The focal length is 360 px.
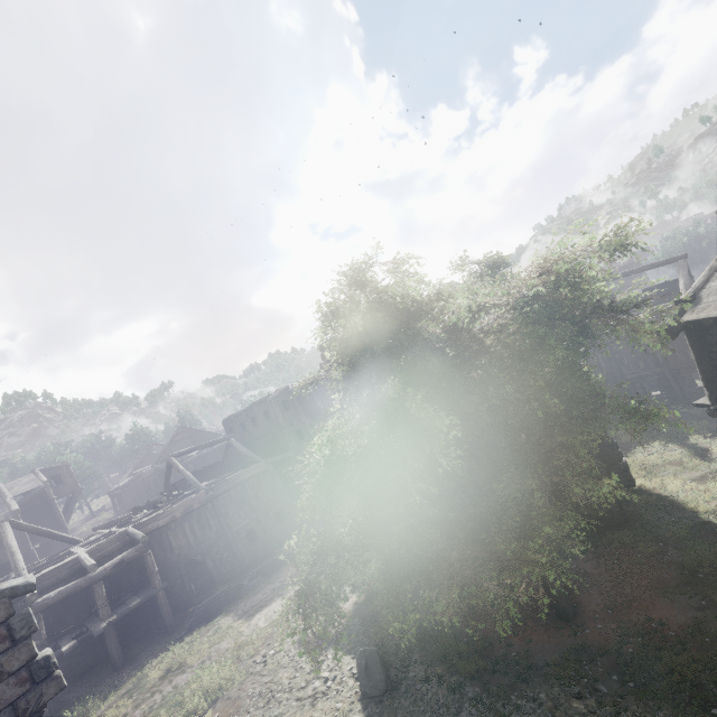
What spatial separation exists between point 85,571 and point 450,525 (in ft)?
68.6

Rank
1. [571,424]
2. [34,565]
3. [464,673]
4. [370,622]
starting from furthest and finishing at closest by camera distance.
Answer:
[34,565], [370,622], [464,673], [571,424]

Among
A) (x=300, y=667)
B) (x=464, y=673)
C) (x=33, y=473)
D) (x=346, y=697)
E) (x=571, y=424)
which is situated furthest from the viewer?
(x=33, y=473)

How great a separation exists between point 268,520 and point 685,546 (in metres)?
22.9

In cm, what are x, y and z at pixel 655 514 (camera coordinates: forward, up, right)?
(1302, -568, 1081)

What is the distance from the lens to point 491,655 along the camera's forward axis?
9789 mm

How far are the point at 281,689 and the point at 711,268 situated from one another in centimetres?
1846

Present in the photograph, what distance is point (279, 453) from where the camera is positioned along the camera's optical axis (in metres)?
30.8

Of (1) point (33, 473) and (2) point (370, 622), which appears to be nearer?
(2) point (370, 622)

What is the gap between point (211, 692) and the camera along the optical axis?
12.2 metres

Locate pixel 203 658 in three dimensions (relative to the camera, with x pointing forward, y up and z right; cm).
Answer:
(1466, -1226, -635)

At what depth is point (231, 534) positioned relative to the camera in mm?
23703

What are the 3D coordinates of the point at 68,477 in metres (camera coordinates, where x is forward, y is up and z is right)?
(33.66, -11.20, -27.19)

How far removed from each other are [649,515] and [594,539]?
87.8 inches

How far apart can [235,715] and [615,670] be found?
422 inches

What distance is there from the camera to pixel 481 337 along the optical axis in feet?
19.0

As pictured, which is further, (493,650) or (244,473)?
(244,473)

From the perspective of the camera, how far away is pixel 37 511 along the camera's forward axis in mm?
31375

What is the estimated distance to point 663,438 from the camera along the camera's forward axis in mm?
18609

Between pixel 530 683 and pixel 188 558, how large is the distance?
787 inches

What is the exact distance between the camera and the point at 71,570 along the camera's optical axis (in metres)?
18.3

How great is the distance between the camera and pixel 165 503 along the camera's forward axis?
24.3 m

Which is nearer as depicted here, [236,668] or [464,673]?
[464,673]
